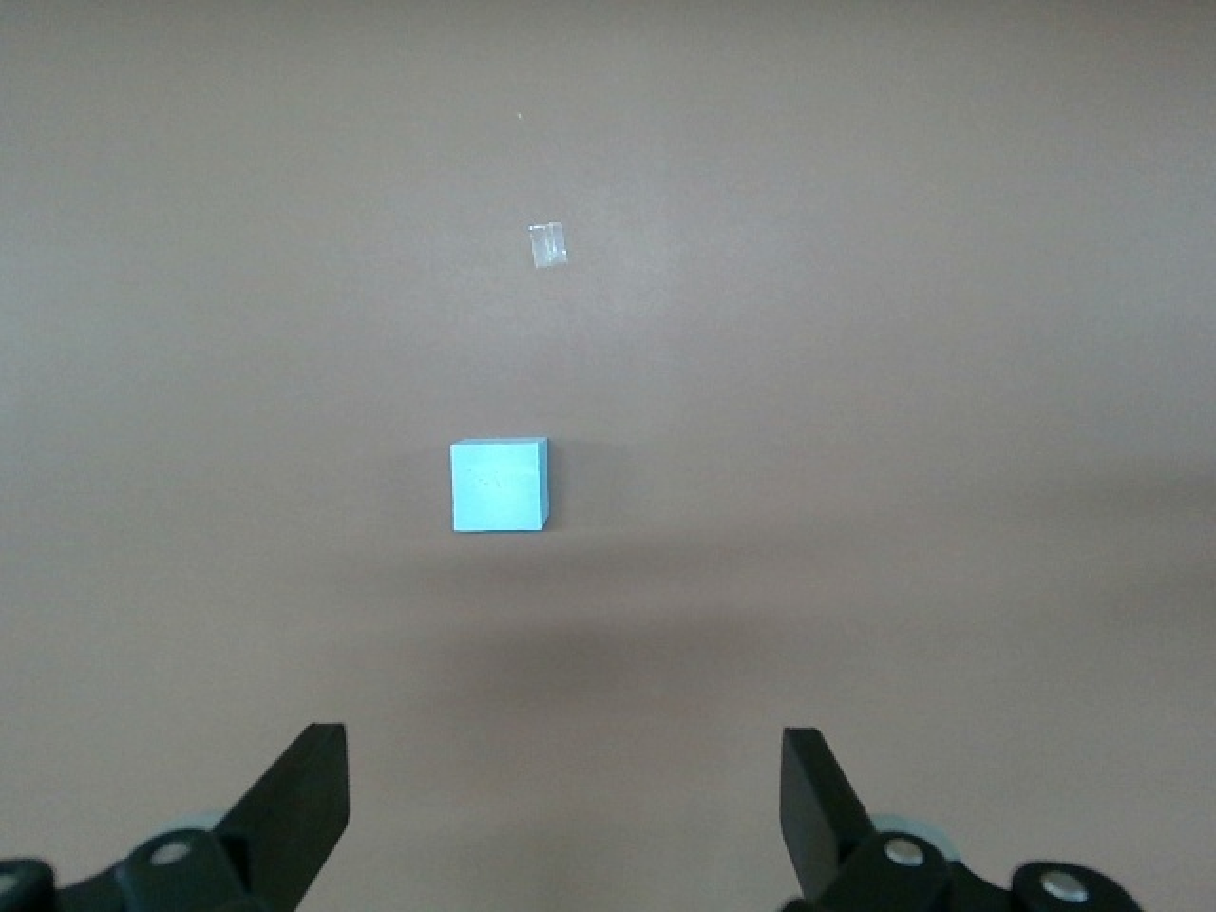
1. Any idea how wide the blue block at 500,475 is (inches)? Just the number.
2.5
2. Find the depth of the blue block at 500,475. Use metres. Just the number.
0.505
